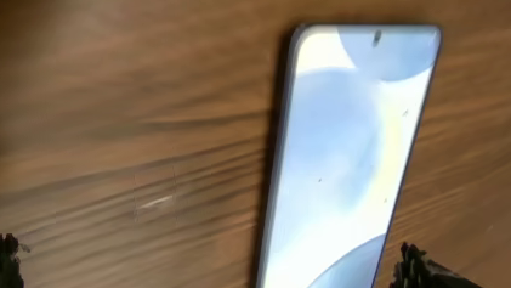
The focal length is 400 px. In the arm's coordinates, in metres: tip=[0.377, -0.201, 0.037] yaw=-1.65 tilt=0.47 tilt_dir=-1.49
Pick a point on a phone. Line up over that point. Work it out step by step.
Phone: pixel (361, 66)
Spot straight below the gripper: (149, 186)
Gap right in the picture ≈ 0.081 m
Gap up in the picture ≈ 0.036 m
Picture right, in the arm's axes = (cos(yaw), sin(yaw)) = (cos(-1.65), sin(-1.65)) = (-0.079, -0.997)
Picture up, in the arm's axes = (-sin(yaw), cos(yaw)) = (0.997, -0.079)
Move = gap right * picture right + gap up * picture up = 0.081 * (-0.079, -0.997) + 0.036 * (0.997, -0.079) = (0.029, -0.084) m
New position = tip + move = (0.377, -0.201) + (0.029, -0.084) = (0.406, -0.285) m
Distance to move = sqrt(0.029^2 + (-0.084)^2) = 0.089 m
Lined up to begin with (within 0.02 m)? 0.089 >= 0.02, so no
